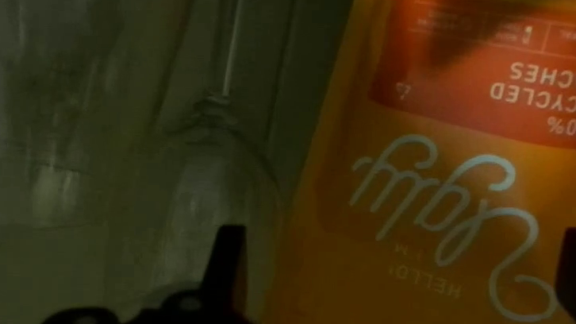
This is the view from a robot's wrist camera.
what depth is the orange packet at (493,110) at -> 20.0 cm
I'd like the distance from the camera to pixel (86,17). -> 15.7 cm
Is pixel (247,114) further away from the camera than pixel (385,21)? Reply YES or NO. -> YES
